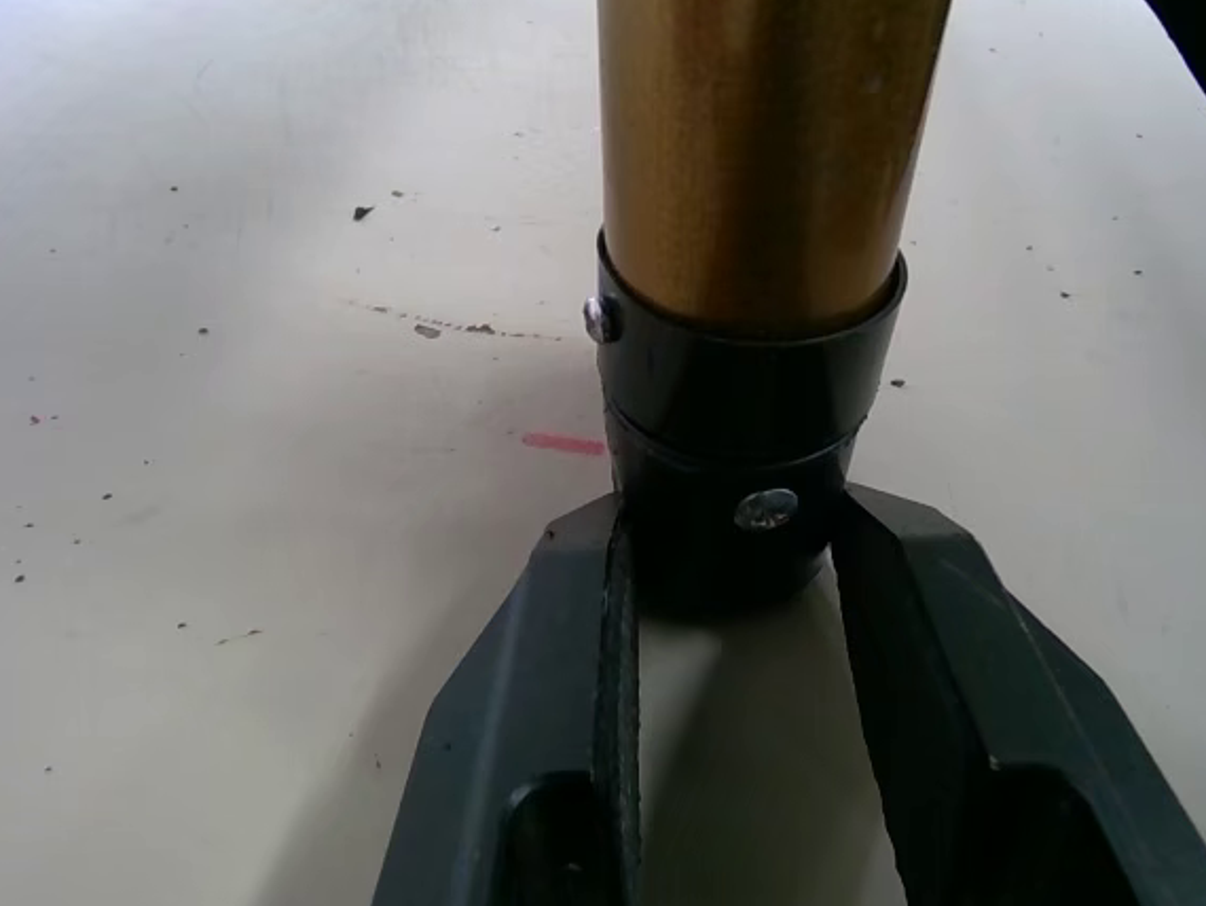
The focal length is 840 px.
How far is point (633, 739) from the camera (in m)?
0.075
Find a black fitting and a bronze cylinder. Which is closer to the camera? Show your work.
Black fitting: pixel (731, 430), depth: about 7.7 cm
Bronze cylinder: pixel (769, 49), depth: about 5.7 cm
Compare the depths: 5.7 < 7.7
Answer: bronze cylinder
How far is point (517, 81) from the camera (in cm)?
18.4
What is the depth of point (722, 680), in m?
0.096
